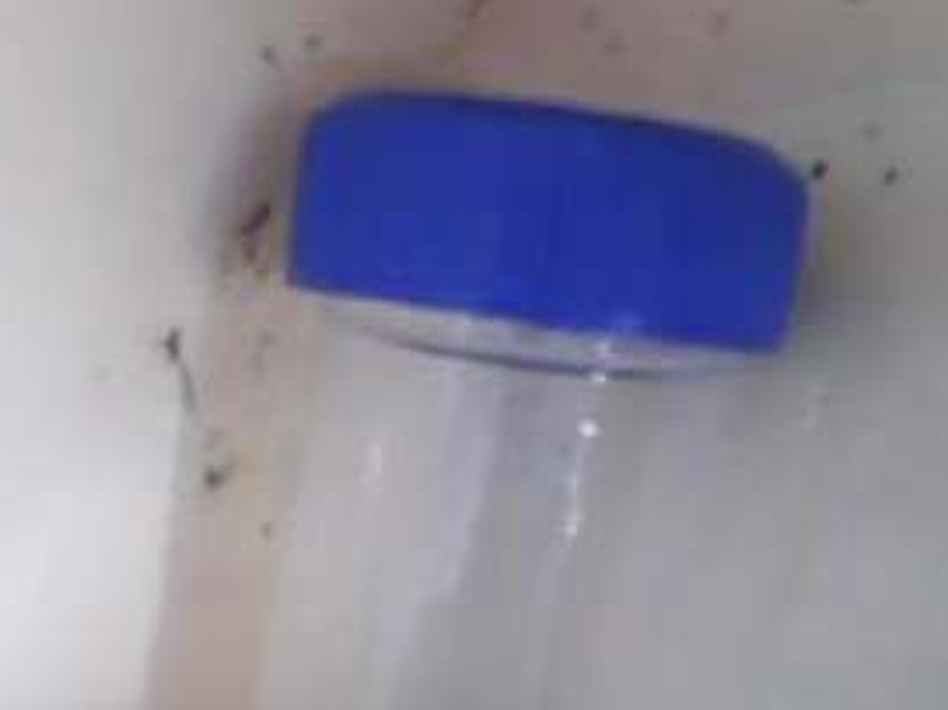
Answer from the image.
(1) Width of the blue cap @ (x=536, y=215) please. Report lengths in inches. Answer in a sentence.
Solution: Edge to edge, the blue cap @ (x=536, y=215) spans 0.4 in.
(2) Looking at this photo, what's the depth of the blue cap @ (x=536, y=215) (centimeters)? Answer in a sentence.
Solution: The distance from the camera to the blue cap @ (x=536, y=215) is 9.2 cm.
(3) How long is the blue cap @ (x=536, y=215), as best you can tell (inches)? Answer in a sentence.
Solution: Taking its longest dimension, the blue cap @ (x=536, y=215) measures about 1.1 in.
